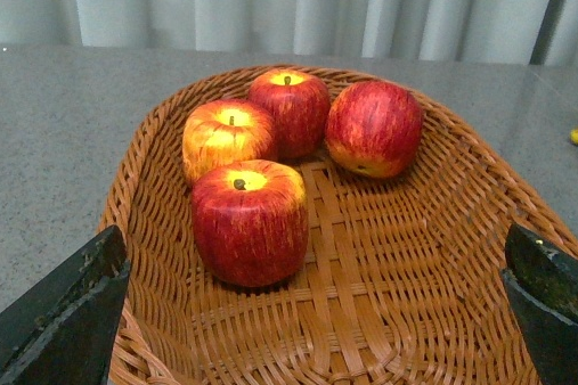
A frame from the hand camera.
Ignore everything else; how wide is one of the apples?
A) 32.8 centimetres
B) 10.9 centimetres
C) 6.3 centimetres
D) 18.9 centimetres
C
